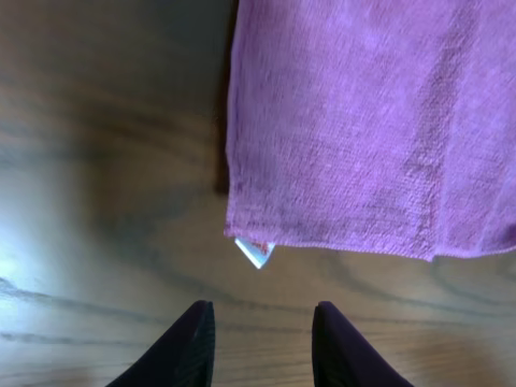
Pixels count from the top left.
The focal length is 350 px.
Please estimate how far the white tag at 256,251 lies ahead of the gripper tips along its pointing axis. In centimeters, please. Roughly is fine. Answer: 8cm
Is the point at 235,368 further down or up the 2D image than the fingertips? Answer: down
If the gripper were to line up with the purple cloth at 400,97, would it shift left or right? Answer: right
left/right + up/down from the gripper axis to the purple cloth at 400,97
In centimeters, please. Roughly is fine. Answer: right 8cm, up 3cm
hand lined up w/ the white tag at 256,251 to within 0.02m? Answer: no
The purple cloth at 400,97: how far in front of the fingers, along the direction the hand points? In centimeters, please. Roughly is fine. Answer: 14cm
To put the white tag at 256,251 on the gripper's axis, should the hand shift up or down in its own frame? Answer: down
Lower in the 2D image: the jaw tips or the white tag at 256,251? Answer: the jaw tips
